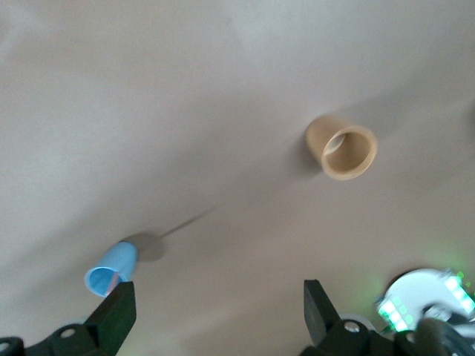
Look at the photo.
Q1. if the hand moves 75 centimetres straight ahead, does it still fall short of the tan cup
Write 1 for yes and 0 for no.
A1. 0

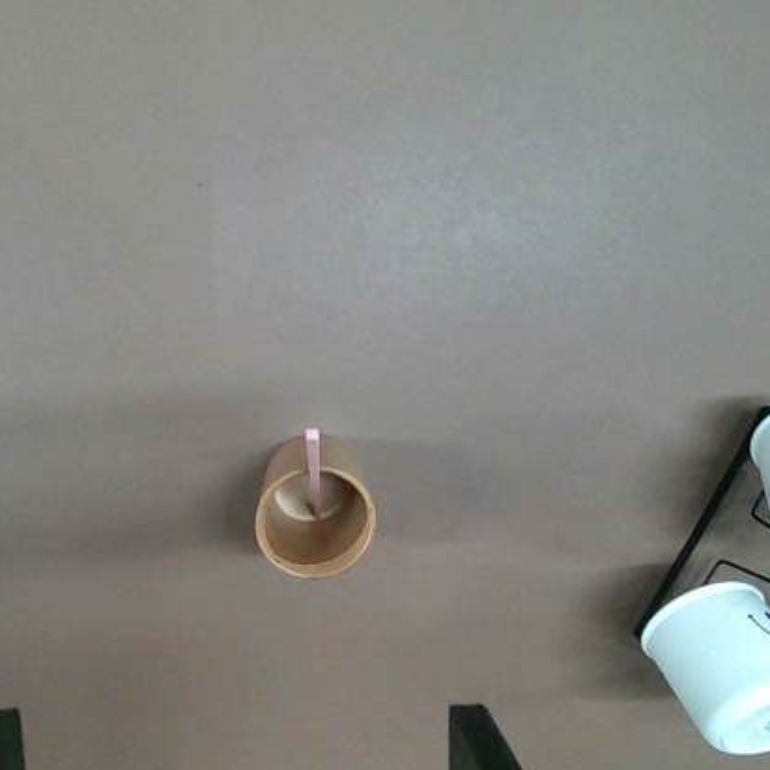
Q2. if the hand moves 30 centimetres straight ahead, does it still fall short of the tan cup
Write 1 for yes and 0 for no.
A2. 1

